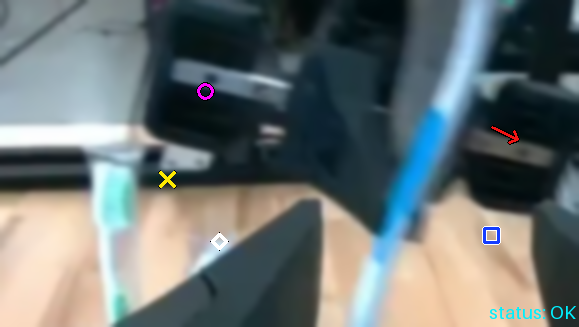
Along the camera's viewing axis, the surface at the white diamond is 27 inches out.
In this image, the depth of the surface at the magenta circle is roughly 10 inches.
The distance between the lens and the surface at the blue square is 27 inches.
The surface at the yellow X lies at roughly 30 inches from the camera.
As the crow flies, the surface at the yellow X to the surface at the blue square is 16 inches.
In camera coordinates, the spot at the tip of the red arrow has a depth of 10 inches.
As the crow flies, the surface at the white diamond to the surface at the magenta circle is 17 inches.
